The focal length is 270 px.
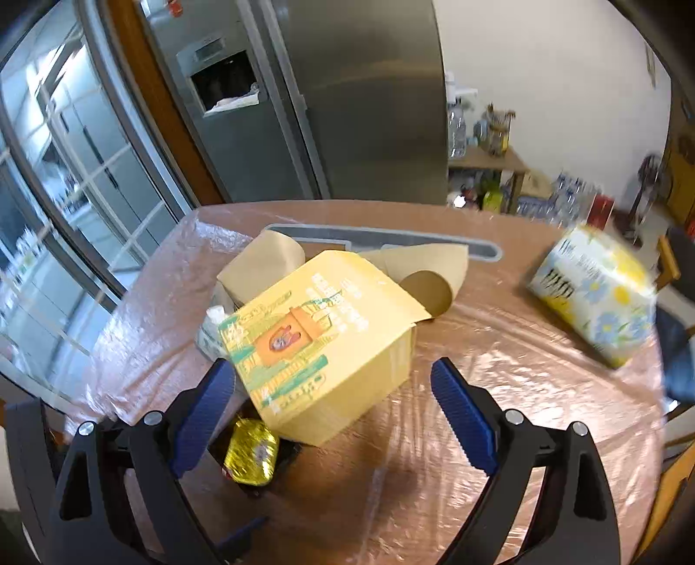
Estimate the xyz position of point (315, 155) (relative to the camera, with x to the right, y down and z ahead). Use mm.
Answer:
(-66, -457, 803)

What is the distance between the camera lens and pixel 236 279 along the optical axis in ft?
0.75

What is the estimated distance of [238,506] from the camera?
0.458ft

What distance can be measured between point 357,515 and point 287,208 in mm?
339

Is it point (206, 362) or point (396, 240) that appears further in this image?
point (396, 240)

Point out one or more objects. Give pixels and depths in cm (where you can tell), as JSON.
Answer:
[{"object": "flowered tissue pack", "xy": [595, 291]}, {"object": "steel fridge", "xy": [326, 109], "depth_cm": 66.9}]

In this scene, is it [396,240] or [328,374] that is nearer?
[328,374]

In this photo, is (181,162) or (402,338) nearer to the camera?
(402,338)

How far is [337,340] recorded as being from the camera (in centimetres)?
12.6

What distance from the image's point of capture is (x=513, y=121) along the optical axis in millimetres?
1024

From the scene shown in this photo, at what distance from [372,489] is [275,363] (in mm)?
106

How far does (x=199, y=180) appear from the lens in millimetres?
998

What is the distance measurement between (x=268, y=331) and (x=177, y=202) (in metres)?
1.15

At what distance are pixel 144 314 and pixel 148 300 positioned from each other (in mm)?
23

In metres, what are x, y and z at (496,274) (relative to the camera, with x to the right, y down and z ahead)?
(0.146, -0.017, 0.210)

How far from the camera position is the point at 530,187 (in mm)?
1207

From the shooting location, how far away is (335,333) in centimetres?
12.8

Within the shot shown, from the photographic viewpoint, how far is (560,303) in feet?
0.52
